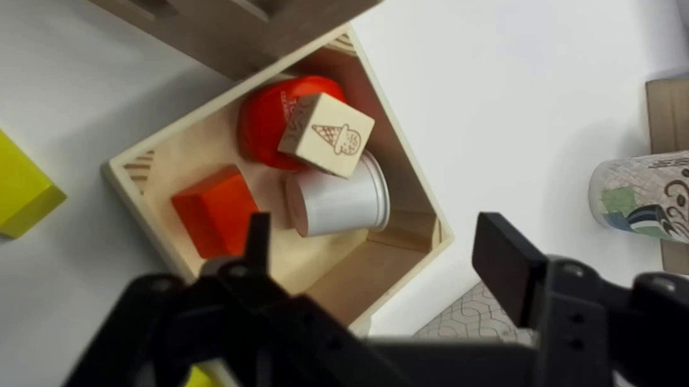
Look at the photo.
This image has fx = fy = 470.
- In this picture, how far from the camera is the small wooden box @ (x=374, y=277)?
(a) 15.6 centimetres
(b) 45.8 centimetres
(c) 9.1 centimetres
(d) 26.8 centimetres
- d
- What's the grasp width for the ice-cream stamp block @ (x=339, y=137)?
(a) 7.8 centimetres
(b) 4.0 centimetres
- b
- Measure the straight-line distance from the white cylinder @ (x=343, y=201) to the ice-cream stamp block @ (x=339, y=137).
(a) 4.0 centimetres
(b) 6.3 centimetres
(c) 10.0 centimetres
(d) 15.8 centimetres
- a
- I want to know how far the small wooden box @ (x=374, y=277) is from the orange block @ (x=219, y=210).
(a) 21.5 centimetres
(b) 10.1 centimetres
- b
